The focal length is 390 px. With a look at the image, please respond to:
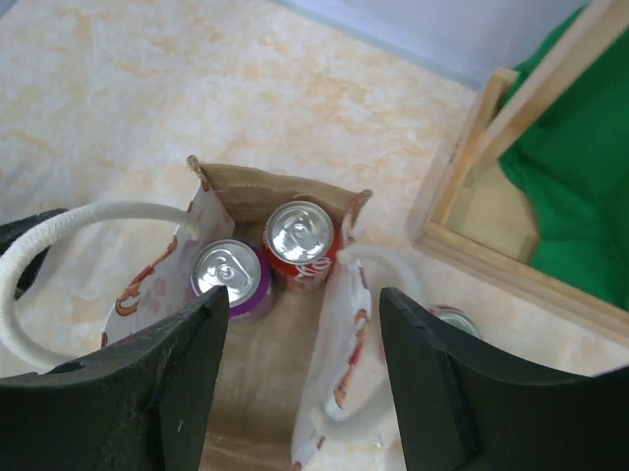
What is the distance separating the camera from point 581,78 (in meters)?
0.343

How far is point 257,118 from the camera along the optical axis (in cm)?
47.0

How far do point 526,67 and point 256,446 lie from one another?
18.93 inches

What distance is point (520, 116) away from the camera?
1.064ft

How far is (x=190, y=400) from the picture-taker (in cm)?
10.0

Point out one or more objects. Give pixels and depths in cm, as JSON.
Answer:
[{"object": "red can", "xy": [300, 240], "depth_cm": 30.9}]

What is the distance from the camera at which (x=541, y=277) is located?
0.373 m

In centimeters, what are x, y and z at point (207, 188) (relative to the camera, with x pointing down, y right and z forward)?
(-3.9, -8.3, 30.0)

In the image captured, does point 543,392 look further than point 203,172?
No

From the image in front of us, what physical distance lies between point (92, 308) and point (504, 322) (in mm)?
435

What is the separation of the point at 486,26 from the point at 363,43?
15.1 centimetres

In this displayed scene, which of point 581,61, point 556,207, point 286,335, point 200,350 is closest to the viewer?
point 200,350

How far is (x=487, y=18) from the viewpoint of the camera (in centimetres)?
44.9

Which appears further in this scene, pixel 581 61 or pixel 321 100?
pixel 321 100

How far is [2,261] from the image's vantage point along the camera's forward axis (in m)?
0.167

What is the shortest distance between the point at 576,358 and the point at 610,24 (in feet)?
1.063

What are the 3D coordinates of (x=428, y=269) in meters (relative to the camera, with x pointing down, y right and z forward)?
(0.034, 0.125, 0.425)

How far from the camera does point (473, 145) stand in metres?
0.412
